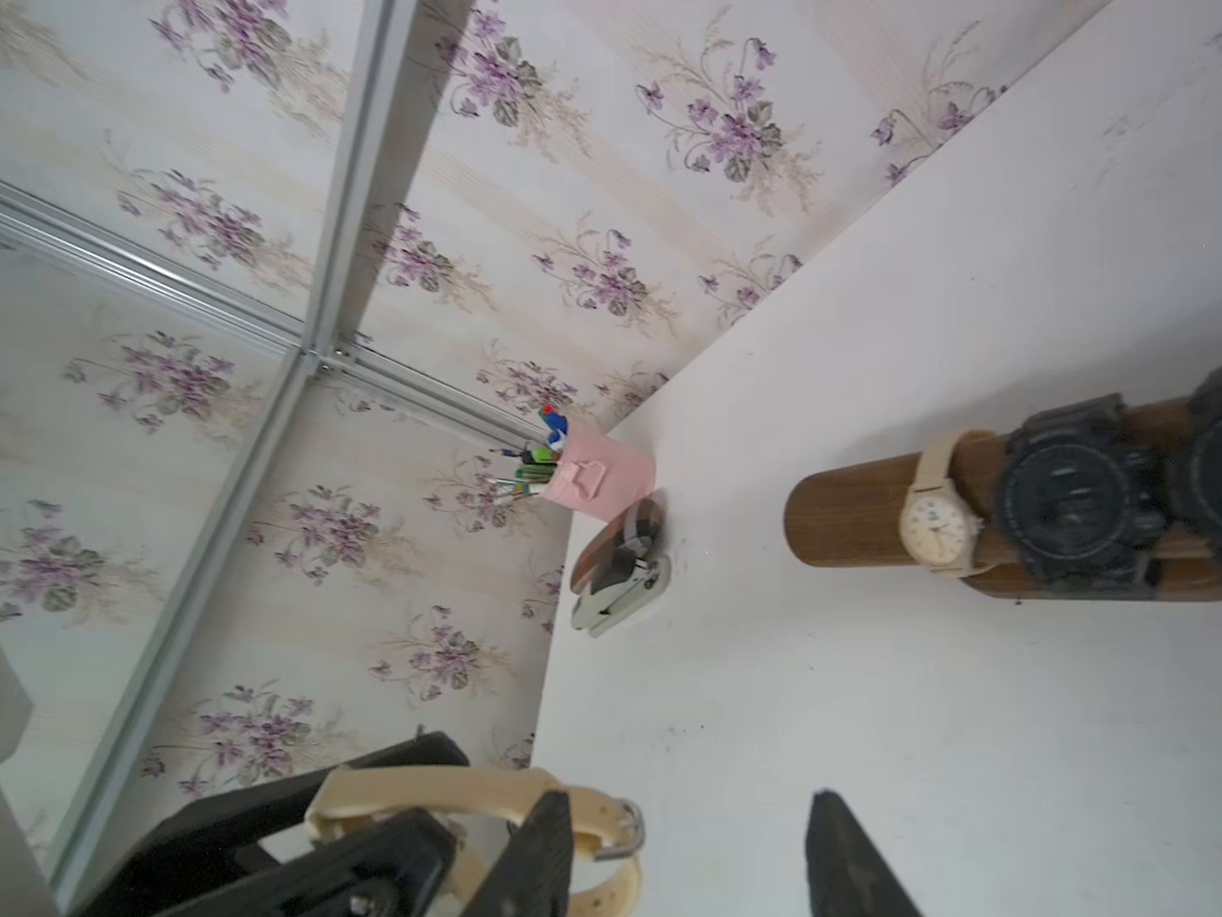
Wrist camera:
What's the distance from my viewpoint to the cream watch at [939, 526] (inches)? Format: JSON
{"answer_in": 9}
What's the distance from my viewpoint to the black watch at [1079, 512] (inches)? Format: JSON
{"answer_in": 8}
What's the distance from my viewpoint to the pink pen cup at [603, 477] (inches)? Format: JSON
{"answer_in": 25}
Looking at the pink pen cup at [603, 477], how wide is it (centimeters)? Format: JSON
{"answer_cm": 11}
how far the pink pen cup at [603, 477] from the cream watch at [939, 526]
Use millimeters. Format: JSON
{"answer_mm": 433}
